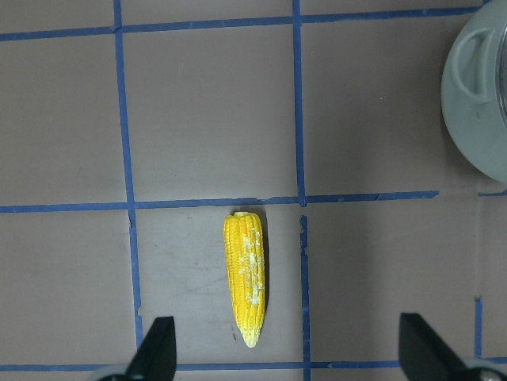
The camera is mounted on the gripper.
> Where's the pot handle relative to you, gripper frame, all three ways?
I'd say 0.21 m to the right, 0.14 m up and 0.24 m forward.
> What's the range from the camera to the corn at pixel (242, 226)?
The depth is 0.47 m.
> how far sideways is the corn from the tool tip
Probably 0.03 m to the left.
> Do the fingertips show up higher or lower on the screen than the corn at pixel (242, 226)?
The fingertips are lower in the photo.
